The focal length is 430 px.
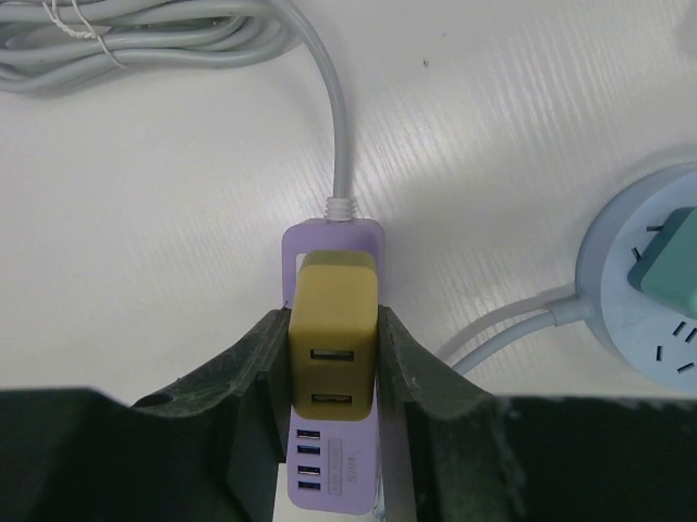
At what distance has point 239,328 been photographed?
253 mm

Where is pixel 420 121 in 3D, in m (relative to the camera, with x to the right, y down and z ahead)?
(0.035, -0.074, 0.218)

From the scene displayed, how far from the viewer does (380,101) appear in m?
0.219

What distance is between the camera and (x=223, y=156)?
23.5 cm

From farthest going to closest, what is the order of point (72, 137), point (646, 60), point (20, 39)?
point (72, 137)
point (20, 39)
point (646, 60)

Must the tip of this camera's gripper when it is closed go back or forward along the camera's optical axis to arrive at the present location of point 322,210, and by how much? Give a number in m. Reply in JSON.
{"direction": "forward", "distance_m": 0.083}

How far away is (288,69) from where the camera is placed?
222mm

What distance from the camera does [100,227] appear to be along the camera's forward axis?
0.835 feet

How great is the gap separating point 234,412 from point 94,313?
0.820ft

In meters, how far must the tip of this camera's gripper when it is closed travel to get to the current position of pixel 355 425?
0.099

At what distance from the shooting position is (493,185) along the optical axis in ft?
0.716

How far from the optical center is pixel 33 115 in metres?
0.248

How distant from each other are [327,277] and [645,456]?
0.109m

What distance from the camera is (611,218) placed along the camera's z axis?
200 mm

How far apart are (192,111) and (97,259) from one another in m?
0.109

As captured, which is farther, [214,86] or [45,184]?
[45,184]

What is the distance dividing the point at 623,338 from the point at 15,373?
1.199 feet

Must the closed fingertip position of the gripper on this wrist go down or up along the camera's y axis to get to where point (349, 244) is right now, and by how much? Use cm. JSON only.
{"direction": "up", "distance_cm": 2.6}

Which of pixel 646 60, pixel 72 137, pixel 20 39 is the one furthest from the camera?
pixel 72 137

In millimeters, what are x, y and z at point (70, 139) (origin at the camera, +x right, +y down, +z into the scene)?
(-166, -74, 247)

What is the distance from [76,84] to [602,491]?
0.298m

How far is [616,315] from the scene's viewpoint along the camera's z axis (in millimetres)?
193

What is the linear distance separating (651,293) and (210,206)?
0.718ft

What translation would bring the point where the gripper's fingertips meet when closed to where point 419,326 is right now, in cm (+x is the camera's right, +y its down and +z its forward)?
(4.2, 1.8, 8.8)

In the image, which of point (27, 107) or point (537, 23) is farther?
point (27, 107)

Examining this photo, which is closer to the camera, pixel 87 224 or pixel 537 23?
pixel 537 23

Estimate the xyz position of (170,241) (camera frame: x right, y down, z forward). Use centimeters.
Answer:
(-10.7, -1.4, 24.9)
